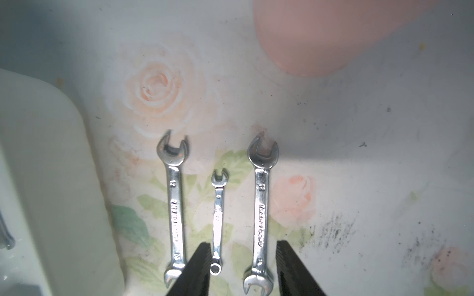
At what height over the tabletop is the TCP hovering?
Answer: 6.2 centimeters.
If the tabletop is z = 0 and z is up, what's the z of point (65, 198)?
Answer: 4.1 centimeters.
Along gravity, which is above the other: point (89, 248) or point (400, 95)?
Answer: Point (89, 248).
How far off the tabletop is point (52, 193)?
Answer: 4.8 centimeters.
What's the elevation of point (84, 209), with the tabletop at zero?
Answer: 2.9 centimeters.
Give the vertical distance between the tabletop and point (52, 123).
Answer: 3.5 centimeters.
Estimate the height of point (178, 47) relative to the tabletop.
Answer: 0.0 centimeters.
